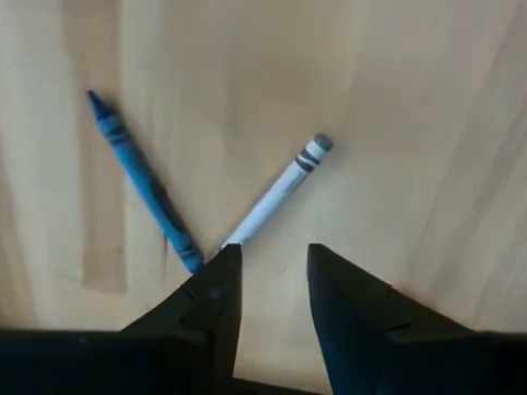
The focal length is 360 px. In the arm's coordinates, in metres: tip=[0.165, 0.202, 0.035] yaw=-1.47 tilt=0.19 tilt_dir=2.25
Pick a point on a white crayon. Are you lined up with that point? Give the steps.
White crayon: at (277, 194)
Spot straight below the gripper: (287, 198)
Gap right in the picture ≈ -0.005 m
Gap up in the picture ≈ 0.001 m
Picture right, in the arm's axes = (cos(yaw), sin(yaw)) = (cos(-1.47), sin(-1.47)) = (0.101, -0.995)
Picture up, in the arm's axes = (-sin(yaw), cos(yaw)) = (0.995, 0.101)
Move = gap right * picture right + gap up * picture up = -0.005 * (0.101, -0.995) + 0.001 * (0.995, 0.101) = (0.000, 0.005) m
Goal = tip + move = (0.165, 0.202) + (0.000, 0.005) = (0.165, 0.207) m
Length of the move = sqrt(0.000^2 + 0.005^2) = 0.005 m
Lined up (within 0.02 m)? 0.005 < 0.02, so yes
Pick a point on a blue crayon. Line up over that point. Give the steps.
Blue crayon: at (142, 181)
Spot straight below the gripper: (287, 198)
Gap right in the picture ≈ -0.063 m
Gap up in the picture ≈ 0.005 m
Picture right, in the arm's axes = (cos(yaw), sin(yaw)) = (cos(-1.47), sin(-1.47)) = (0.101, -0.995)
Picture up, in the arm's axes = (-sin(yaw), cos(yaw)) = (0.995, 0.101)
Move = gap right * picture right + gap up * picture up = -0.063 * (0.101, -0.995) + 0.005 * (0.995, 0.101) = (-0.001, 0.063) m
Goal = tip + move = (0.165, 0.202) + (-0.001, 0.063) = (0.164, 0.265) m
Length of the move = sqrt((-0.001)^2 + 0.063^2) = 0.063 m
Lined up before the move (within 0.02 m)? 0.063 >= 0.02, so no
